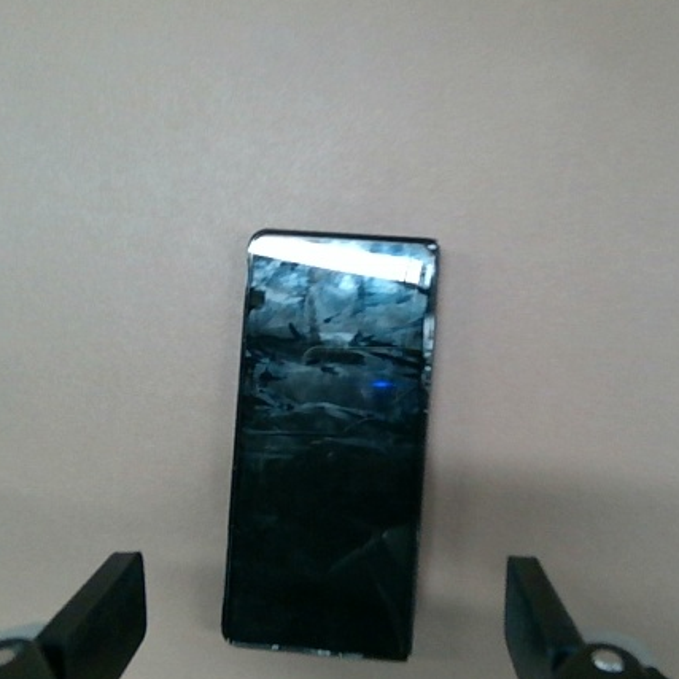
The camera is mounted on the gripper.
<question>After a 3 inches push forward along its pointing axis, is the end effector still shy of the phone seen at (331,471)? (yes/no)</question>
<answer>No</answer>
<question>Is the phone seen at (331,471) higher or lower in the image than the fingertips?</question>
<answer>Higher</answer>
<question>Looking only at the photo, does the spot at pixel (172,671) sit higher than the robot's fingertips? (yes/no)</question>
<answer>No</answer>
